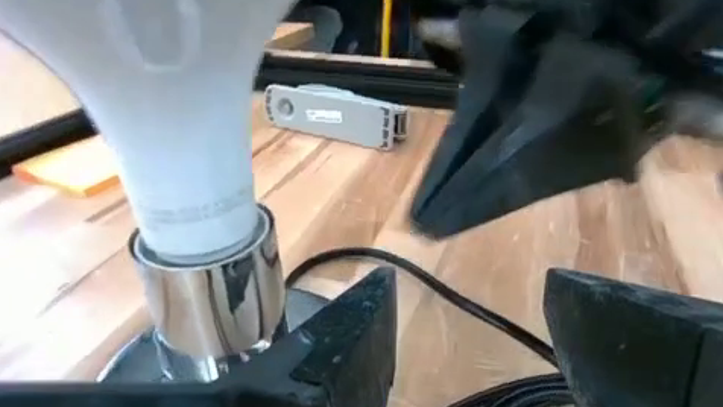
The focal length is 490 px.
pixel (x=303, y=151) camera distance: 0.421 m.
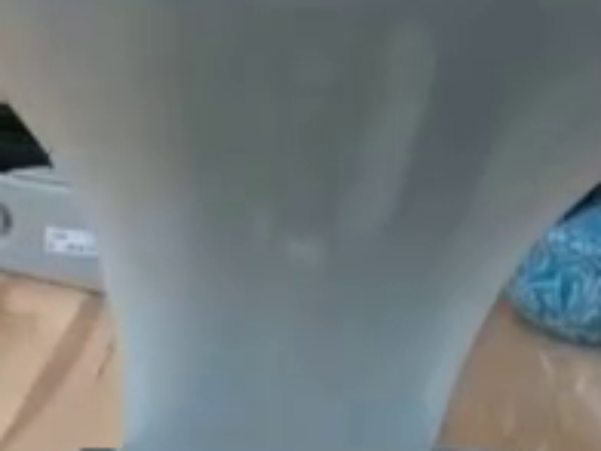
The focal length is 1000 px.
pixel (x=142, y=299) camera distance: 0.084 m.
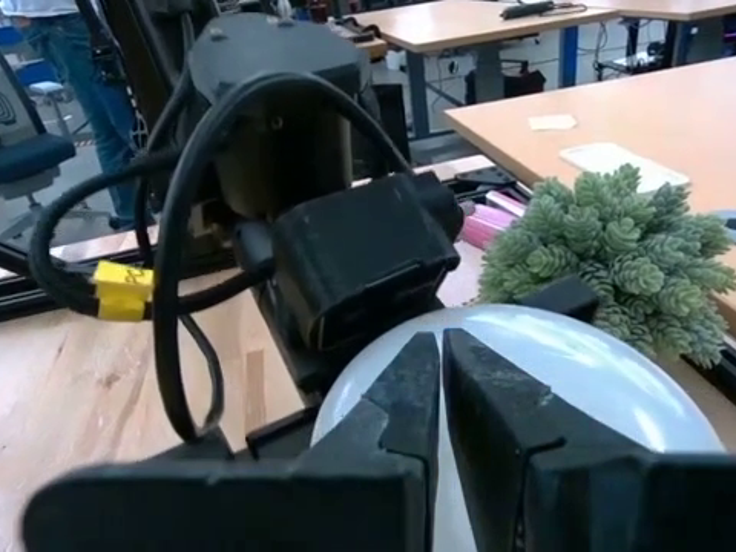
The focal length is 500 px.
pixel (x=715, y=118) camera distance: 0.734 m.
